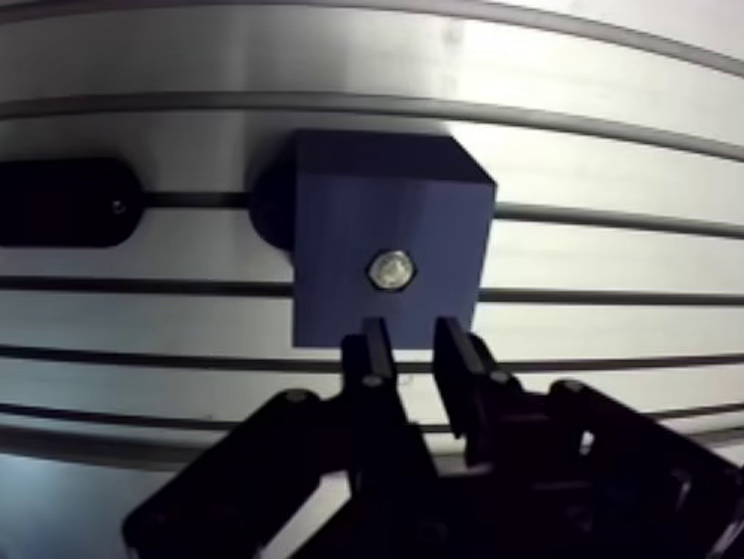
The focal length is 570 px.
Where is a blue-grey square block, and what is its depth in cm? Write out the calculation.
Location: (395, 189)
Edge pixels: (296, 239), (486, 239)
Apparent size = 486 − 296 = 190 px
Physical size ≈ 7.2 cm
Depth = focal length × physical size / apparent size = 570 × 7.2 / 190 = 21.6 cm
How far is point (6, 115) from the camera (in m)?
0.256
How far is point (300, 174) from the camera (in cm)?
19.9
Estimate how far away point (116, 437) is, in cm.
35.9
